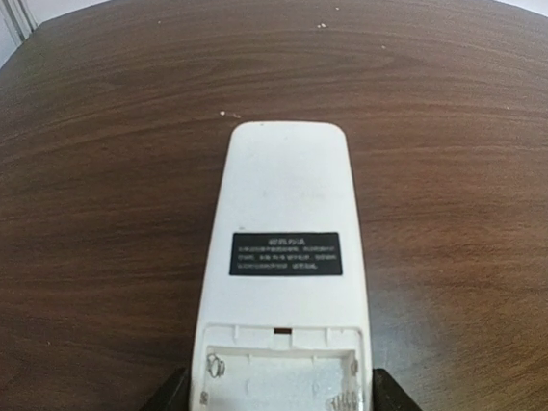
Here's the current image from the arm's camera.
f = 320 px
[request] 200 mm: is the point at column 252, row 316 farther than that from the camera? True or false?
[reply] false
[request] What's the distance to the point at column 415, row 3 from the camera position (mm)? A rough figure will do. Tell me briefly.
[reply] 299 mm.
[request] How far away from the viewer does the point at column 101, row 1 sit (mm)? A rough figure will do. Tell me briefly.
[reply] Around 354 mm.
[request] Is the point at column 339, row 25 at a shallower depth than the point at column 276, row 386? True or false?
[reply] false
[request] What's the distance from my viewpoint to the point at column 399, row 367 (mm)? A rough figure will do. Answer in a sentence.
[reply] It's 102 mm away.
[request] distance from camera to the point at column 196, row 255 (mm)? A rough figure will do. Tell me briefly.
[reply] 130 mm or so.
